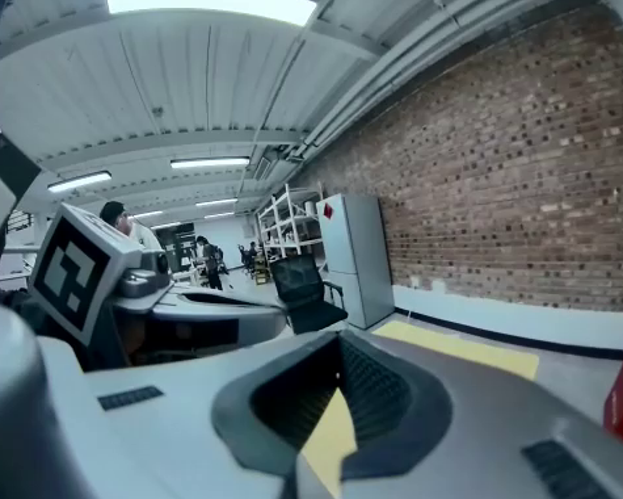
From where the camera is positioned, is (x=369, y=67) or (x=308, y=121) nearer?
(x=369, y=67)

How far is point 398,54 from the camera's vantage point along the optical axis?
40.84 inches

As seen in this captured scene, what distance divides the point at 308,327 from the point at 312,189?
2.207 meters

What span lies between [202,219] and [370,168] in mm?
4858

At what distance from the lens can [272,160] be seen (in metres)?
3.259

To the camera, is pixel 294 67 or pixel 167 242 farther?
pixel 167 242

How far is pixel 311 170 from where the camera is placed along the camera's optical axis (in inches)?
135.50

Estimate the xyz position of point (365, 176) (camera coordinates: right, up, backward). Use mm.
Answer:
(653, 899, -2282)

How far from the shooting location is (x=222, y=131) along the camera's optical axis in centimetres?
243.6

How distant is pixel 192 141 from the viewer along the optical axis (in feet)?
7.514

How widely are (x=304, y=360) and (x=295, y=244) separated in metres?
3.024

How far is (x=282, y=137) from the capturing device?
2.785 meters

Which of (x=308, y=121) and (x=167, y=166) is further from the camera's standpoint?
(x=167, y=166)

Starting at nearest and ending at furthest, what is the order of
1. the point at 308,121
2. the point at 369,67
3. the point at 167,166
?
the point at 369,67, the point at 308,121, the point at 167,166

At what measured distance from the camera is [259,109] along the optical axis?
2.175 meters

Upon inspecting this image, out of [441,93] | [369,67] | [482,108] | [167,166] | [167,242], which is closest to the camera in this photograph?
[482,108]

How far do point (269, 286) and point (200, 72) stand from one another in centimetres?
408.9

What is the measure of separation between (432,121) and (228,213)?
16.569ft

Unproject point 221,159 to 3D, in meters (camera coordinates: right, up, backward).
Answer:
(-1.376, 1.301, -2.707)

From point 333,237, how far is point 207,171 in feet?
10.725

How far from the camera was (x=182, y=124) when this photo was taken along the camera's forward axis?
208.8 cm

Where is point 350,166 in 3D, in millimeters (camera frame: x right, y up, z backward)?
(510, 1114, -2471)

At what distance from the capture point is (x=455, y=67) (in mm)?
970
